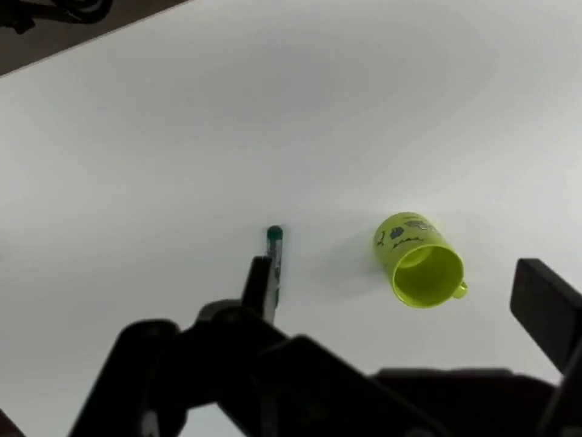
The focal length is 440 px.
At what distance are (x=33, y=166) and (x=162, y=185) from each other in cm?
14.3

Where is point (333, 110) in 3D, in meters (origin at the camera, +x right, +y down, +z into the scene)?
(0.049, -0.125, 0.514)

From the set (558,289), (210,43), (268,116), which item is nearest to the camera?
(558,289)

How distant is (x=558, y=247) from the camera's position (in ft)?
1.983

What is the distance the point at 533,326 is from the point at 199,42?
17.34 inches

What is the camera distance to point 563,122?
534mm

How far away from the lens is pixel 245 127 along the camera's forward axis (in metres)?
0.517

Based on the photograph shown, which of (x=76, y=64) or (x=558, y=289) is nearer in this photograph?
(x=558, y=289)

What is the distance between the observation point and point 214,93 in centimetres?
50.0

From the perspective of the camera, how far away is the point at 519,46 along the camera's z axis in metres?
0.496

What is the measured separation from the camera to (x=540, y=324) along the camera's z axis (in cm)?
13.7

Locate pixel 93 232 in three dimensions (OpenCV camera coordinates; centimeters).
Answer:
(-24.2, 1.8, 55.7)

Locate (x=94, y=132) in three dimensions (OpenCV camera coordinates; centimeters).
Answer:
(-21.9, -9.7, 51.0)

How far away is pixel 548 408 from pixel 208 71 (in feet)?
1.567

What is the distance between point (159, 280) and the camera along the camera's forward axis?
58.9 centimetres

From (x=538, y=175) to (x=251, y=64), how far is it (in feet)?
1.266

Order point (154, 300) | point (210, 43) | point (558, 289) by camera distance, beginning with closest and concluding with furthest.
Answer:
point (558, 289) < point (210, 43) < point (154, 300)

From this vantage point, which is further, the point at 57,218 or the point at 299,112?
the point at 57,218

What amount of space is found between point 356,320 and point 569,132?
1.217ft

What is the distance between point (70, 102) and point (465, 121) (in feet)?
1.480

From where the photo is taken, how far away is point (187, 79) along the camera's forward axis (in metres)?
0.493

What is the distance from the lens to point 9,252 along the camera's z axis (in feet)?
1.841
